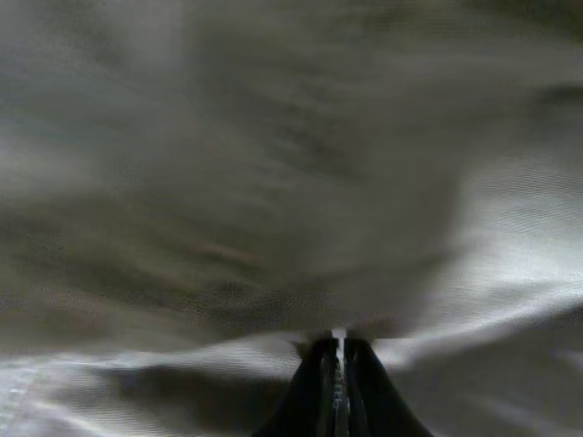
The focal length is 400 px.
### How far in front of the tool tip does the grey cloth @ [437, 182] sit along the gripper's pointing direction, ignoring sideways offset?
14 millimetres

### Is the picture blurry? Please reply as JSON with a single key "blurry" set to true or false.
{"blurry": true}

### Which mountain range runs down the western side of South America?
The Andes run down the western side of South America.

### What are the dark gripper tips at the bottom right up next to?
The dark gripper tips are right next to the greyish, folded fabric.

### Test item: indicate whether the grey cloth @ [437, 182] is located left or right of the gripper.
right

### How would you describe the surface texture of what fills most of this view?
It looks soft and wrinkled, with folds and faint fine lines in the lighter areas.

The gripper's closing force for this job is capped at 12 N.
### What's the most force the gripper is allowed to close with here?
The gripper's closing force is capped at 12 N.

